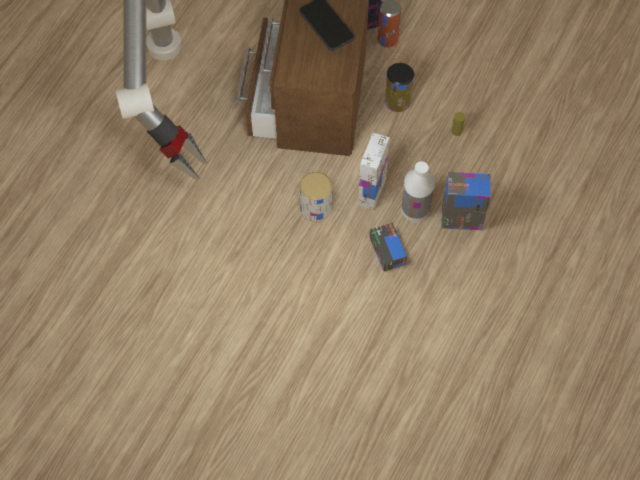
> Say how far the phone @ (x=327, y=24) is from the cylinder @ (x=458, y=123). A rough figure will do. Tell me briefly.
0.4 meters or so.
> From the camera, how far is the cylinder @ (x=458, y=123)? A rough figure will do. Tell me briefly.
Somewhere near 2.8 meters.
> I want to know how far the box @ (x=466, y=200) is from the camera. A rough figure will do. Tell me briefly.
2.6 meters.
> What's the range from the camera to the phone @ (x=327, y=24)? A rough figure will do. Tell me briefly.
Roughly 2.7 meters.
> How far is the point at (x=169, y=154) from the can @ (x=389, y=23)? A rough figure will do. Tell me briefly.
About 0.7 meters, straight-line.
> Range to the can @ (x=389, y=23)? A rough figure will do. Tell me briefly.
Looks like 2.9 meters.
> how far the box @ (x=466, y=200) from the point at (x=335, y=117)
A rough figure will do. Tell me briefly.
Just about 0.4 meters.
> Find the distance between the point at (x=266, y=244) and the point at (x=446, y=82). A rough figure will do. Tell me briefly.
I get 0.6 meters.
